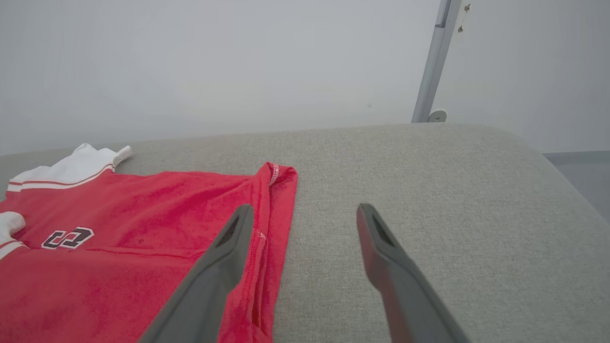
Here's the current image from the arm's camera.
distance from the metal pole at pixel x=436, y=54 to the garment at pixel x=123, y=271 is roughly 62.0 cm
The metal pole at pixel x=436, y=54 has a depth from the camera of 52.1 cm.
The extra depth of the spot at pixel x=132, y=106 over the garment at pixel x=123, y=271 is 31.8 cm.
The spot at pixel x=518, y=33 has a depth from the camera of 51.1 cm.
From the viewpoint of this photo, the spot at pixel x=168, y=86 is 52.1 cm away.
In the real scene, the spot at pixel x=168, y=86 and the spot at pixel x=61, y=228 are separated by 34.4 cm, point to point.
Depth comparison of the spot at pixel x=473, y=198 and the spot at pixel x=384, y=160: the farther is the spot at pixel x=384, y=160.
